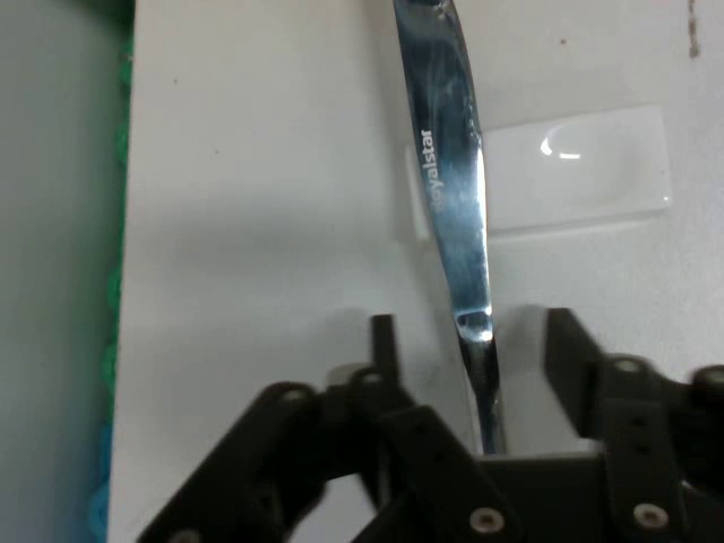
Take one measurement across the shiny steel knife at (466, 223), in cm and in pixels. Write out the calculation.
Physical span ~ 1.6 cm
Opposite edges: (432, 229), (486, 220)
Span in the image = sqrt((486 - 432)**2 + (229 - 220)**2) = 55 px
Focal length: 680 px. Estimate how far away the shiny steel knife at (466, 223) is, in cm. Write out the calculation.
Distance = focal length * physical span / span in the image = 680 * 1.6 / 55 = 19.8 cm
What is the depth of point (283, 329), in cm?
23.0
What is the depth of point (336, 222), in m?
0.227
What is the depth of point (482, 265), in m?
0.208
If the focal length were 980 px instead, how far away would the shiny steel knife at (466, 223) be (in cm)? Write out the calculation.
Distance = focal length * physical span / span in the image = 980 * 1.6 / 55 = 28.5 cm
